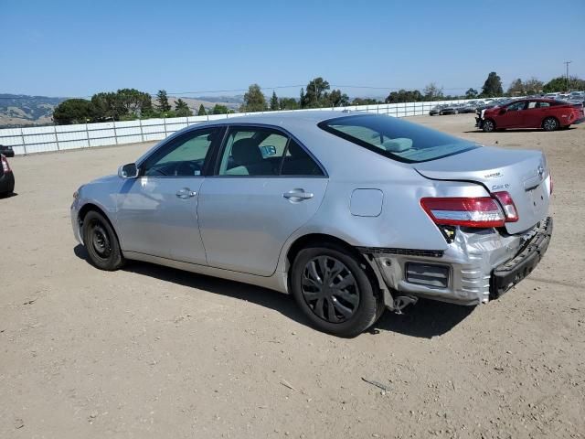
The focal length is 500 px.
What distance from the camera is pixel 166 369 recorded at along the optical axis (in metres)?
3.45

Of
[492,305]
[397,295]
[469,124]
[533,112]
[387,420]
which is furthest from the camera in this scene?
[469,124]

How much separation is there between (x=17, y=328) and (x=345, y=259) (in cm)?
292

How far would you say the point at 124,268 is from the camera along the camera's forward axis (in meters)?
5.71

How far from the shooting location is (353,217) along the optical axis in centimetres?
338

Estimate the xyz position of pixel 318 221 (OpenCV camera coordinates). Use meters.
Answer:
(0.18, 0.02, 3.52)

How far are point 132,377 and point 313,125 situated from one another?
2.25m

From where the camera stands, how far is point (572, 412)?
2.71 metres

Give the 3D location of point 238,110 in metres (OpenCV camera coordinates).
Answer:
(-5.95, -11.95, 54.31)

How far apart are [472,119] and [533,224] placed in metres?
40.0

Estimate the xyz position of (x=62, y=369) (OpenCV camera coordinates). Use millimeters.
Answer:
(-1644, 1069, 3551)

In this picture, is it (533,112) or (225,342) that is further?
(533,112)

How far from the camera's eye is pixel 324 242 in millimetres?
3604

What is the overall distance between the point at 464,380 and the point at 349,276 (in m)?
0.99

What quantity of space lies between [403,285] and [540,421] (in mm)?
1070

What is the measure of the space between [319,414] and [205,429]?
2.15 ft

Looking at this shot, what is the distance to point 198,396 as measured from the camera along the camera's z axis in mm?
3119

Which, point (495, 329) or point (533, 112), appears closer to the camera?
point (495, 329)

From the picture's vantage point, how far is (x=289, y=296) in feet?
15.2

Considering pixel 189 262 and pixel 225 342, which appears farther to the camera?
pixel 189 262

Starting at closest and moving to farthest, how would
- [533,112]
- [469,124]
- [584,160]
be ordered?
[584,160]
[533,112]
[469,124]

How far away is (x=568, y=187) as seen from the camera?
861 centimetres

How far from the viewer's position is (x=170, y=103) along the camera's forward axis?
246 feet
